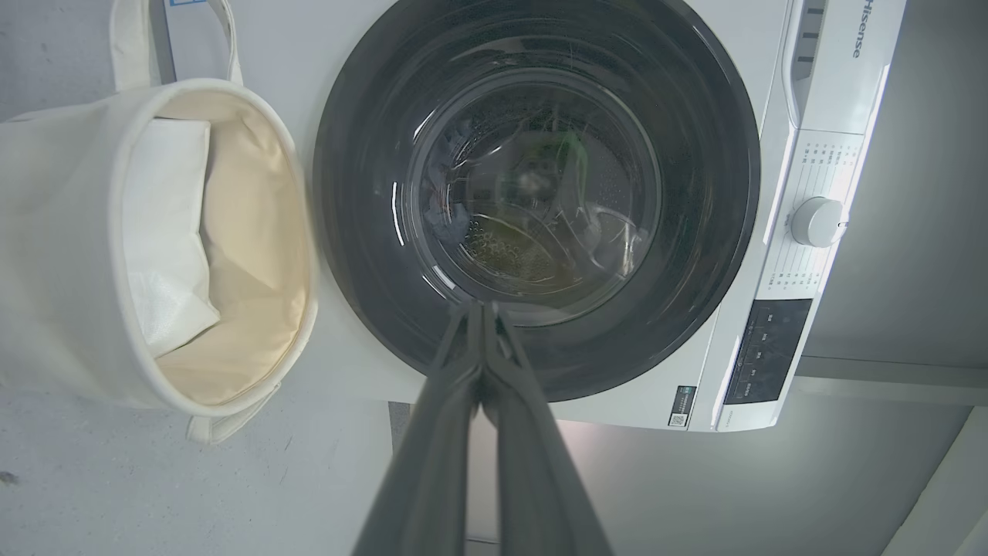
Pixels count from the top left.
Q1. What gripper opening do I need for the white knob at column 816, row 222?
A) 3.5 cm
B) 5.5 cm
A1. B

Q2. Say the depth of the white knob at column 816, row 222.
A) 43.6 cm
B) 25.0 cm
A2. A

